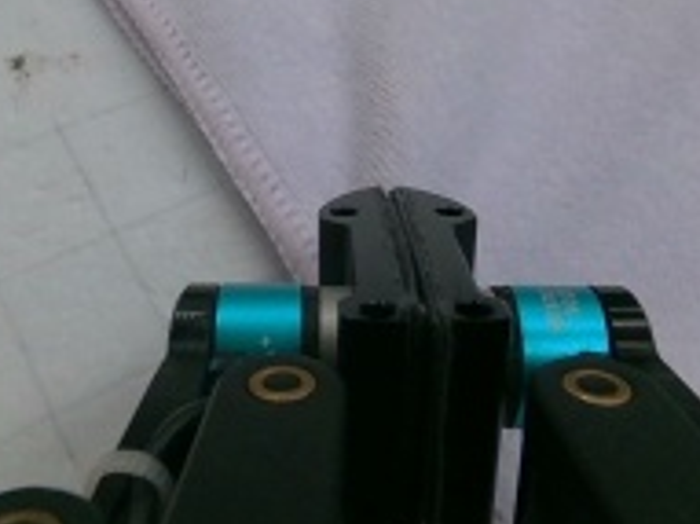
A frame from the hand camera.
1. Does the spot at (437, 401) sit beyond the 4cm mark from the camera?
Yes
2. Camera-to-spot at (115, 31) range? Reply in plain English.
15.0cm, roughly.
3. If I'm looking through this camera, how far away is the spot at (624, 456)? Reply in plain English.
The spot at (624, 456) sits about 6.5cm away.
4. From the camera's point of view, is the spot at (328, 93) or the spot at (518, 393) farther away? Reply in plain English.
The spot at (328, 93) is farther.
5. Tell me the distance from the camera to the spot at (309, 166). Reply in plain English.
Looks like 14.0cm.
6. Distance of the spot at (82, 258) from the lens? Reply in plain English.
It's roughly 12.4cm from the lens.
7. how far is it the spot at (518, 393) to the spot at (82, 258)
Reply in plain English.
About 7.4cm, straight-line.
